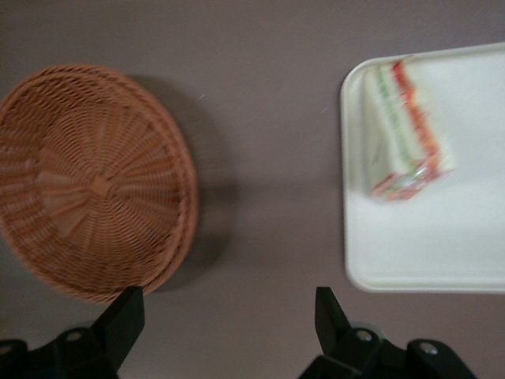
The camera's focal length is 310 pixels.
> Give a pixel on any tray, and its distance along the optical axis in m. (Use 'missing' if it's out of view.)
(426, 253), 0.356 m
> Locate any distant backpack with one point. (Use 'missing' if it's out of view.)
missing
